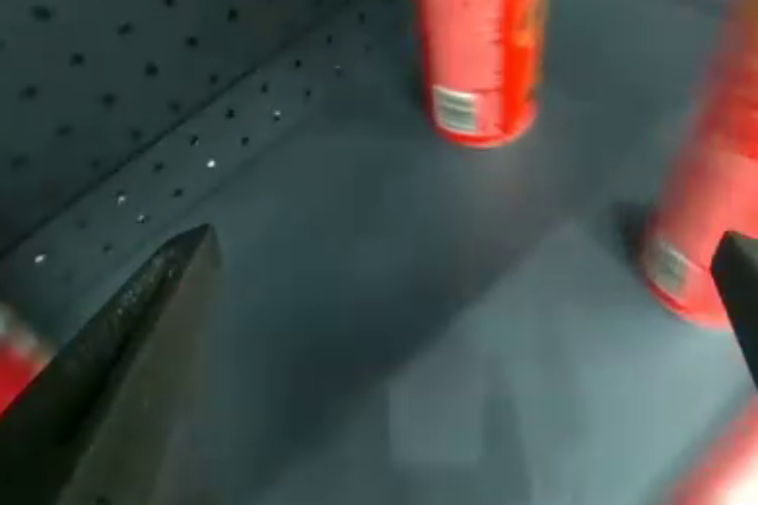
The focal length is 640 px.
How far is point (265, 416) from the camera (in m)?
0.306
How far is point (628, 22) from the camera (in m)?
0.402
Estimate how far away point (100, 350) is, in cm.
9.1
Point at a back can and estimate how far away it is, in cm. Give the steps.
Pixel: (479, 26)
Edge pixels: (422, 37), (541, 37)
Size in pixels = 541 - 422 = 119 px
Physical size: about 5.7 cm
Distance = focal length * physical size / size in pixels = 640 * 5.7 / 119 = 30.7 cm
